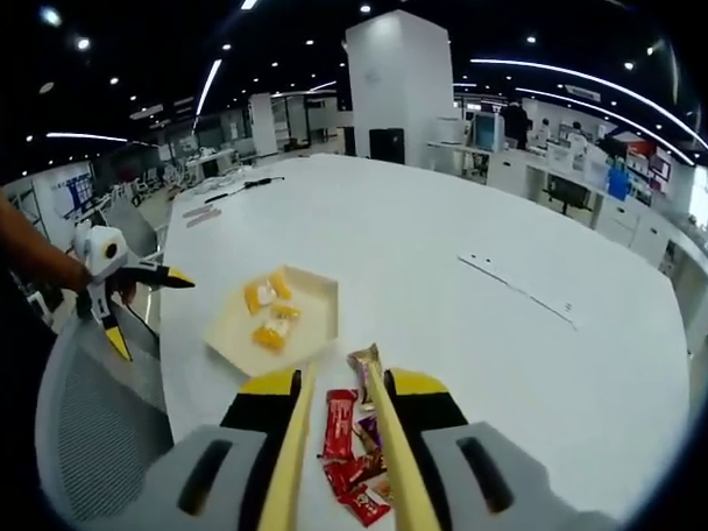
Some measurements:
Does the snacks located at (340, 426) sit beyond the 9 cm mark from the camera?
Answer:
yes
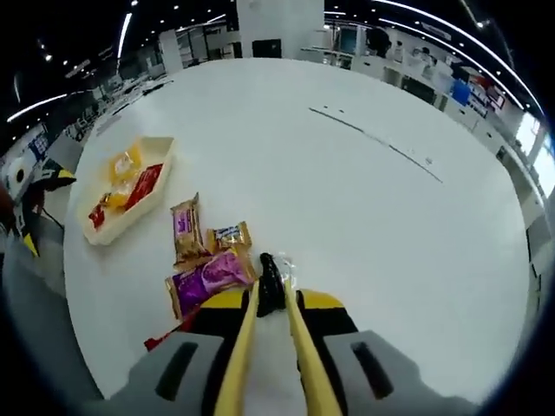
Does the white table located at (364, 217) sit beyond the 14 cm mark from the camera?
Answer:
yes
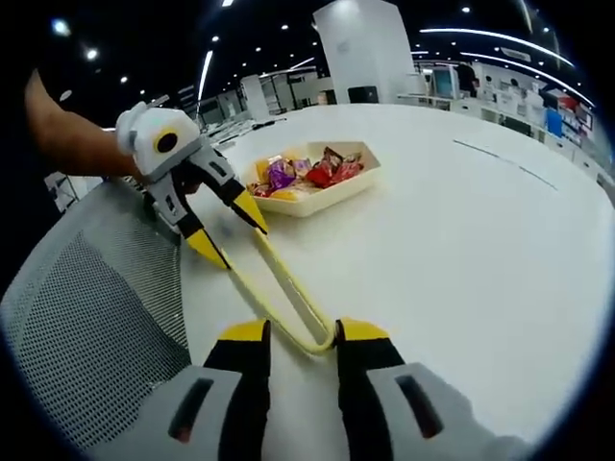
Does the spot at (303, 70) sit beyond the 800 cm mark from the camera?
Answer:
no
